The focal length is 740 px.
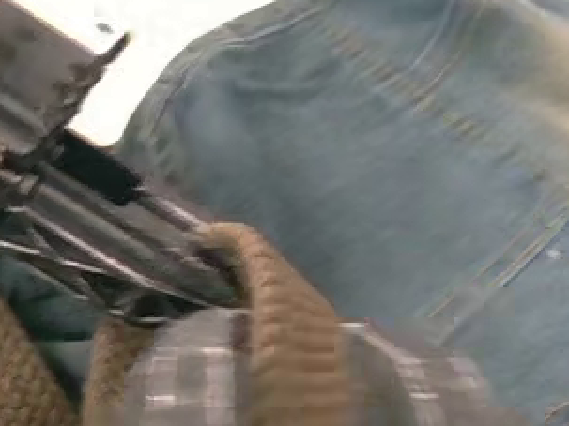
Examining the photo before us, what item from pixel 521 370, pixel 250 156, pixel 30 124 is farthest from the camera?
pixel 250 156

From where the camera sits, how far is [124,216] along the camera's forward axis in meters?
0.146

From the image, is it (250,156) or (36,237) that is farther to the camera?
(250,156)

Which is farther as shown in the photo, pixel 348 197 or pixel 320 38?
pixel 320 38

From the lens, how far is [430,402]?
7.7 cm

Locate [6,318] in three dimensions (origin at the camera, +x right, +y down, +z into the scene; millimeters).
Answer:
(-72, 27, 187)

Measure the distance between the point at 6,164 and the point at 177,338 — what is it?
0.216 feet

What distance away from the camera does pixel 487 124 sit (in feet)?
0.955

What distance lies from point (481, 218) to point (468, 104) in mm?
60

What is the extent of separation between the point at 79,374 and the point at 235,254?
0.273ft

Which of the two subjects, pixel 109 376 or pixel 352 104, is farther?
pixel 352 104

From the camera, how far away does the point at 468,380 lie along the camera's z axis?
3.21 inches

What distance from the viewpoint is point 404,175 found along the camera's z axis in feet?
0.905

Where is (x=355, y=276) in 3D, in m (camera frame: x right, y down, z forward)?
(0.024, 0.022, 0.248)

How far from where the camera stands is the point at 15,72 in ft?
0.435

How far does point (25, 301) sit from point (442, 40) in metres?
0.205

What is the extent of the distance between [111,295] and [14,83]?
0.150 ft

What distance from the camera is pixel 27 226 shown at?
0.464 ft

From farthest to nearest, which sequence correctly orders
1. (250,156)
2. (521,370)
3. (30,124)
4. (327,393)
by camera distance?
(250,156) > (521,370) > (30,124) > (327,393)

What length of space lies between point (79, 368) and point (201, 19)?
0.669ft

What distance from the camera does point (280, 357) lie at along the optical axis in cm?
8.9

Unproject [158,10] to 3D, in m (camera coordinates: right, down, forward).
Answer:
(-0.060, -0.096, 0.352)

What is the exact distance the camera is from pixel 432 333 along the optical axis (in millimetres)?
234
